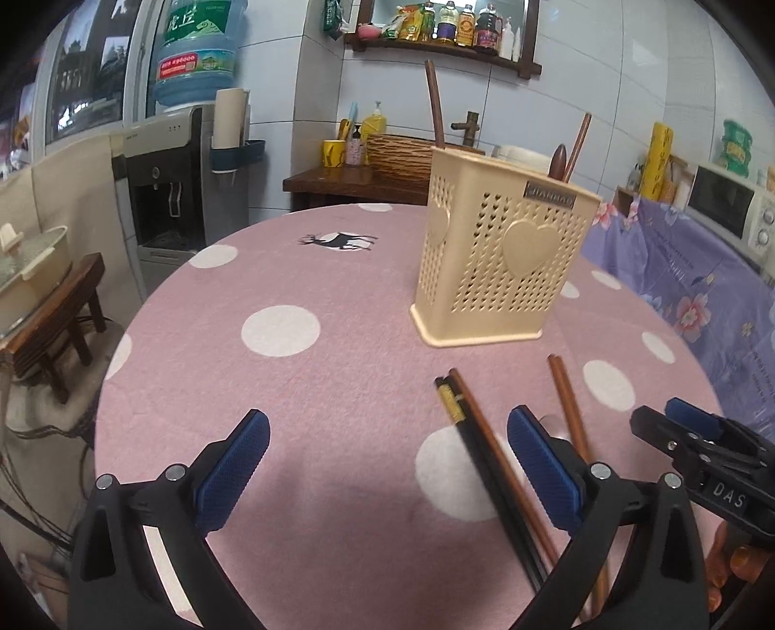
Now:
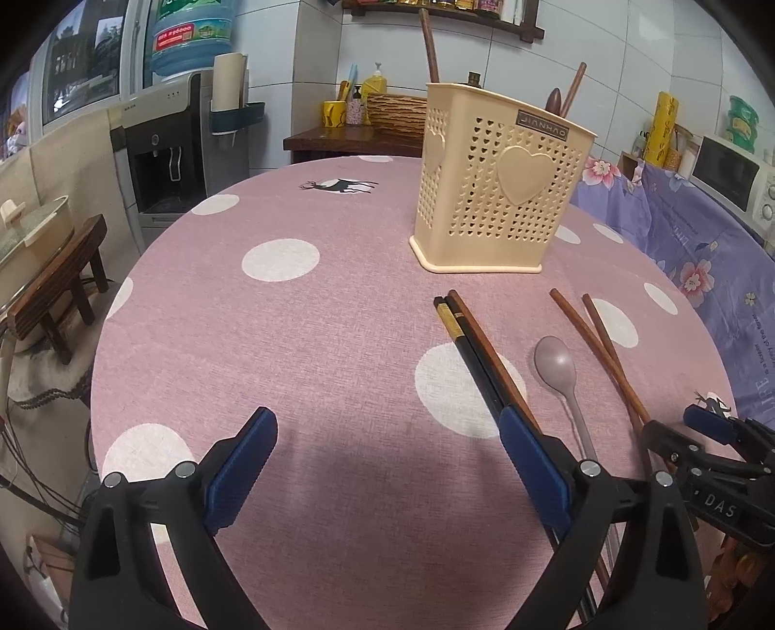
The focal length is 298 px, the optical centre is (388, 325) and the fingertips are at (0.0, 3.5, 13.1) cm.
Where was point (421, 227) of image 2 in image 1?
[422, 299]
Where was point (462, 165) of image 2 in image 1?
[467, 243]
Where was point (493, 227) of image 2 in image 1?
[495, 300]
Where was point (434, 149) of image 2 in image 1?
[439, 223]
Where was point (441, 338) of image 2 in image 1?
[441, 421]
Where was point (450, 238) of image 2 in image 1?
[452, 314]
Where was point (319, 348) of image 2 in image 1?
[322, 435]
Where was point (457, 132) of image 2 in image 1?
[464, 208]
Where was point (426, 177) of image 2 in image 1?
[428, 249]
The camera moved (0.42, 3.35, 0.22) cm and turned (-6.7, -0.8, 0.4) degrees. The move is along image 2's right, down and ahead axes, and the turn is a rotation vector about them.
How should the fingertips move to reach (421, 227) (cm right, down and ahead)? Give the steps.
Same point in image 1: (422, 299)
Lens distortion: too large to triangulate
Depth ≈ 25.5 cm
Right of the camera ≈ 3.0 cm
Down from the camera ≈ -8.7 cm
Offset = (right, down, depth) - fingertips = (3.0, -8.7, 25.5) - (0.0, 3.5, 13.1) = (3.0, -12.2, 12.4) cm
Would closing now pinch that exact spot? no
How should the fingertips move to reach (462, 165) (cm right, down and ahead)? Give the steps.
Same point in image 1: (467, 243)
Lens distortion: too large to triangulate
Depth ≈ 18.3 cm
Right of the camera ≈ 5.2 cm
Down from the camera ≈ -11.2 cm
Offset = (right, down, depth) - fingertips = (5.2, -11.2, 18.3) - (0.0, 3.5, 13.1) = (5.2, -14.7, 5.2) cm
Would closing now pinch that exact spot? no
